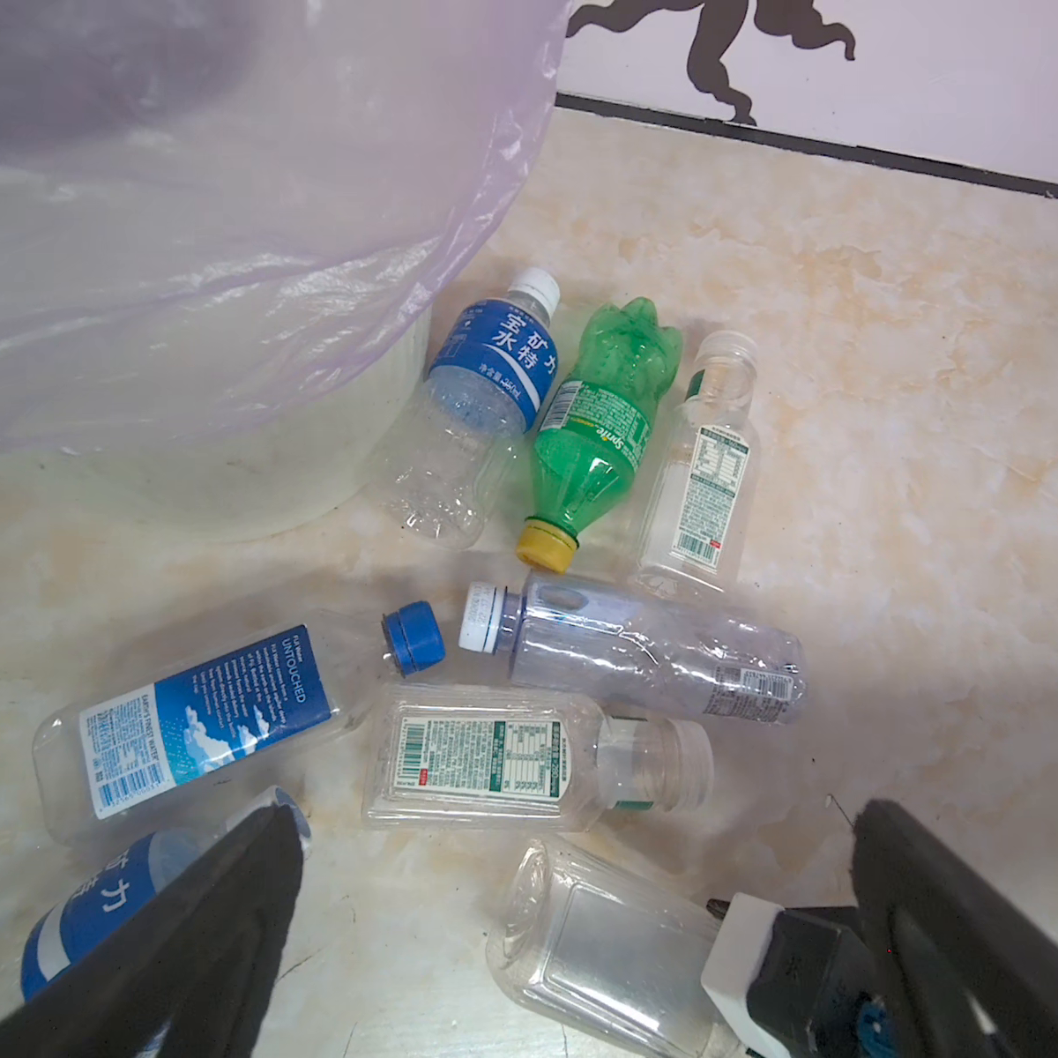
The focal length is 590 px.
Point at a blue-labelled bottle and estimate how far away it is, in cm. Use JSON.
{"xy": [505, 394], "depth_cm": 31.5}
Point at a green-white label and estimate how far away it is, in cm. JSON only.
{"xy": [588, 409], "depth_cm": 32.3}
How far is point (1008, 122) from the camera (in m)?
0.542
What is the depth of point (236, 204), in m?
0.106
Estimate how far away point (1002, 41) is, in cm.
48.2
